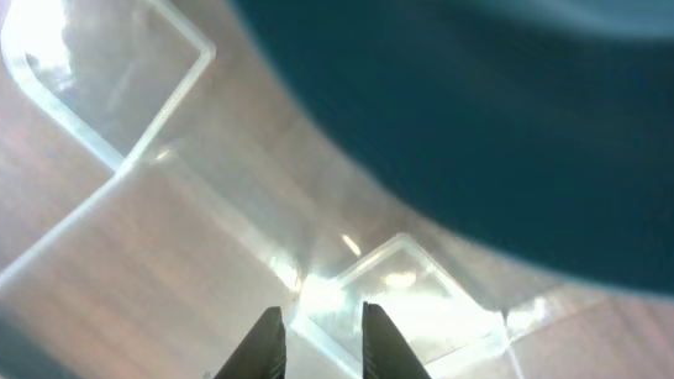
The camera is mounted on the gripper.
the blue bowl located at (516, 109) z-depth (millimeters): 125
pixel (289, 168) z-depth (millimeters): 164
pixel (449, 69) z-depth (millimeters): 125
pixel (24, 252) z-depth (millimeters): 224
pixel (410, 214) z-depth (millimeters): 164
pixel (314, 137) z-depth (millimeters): 156
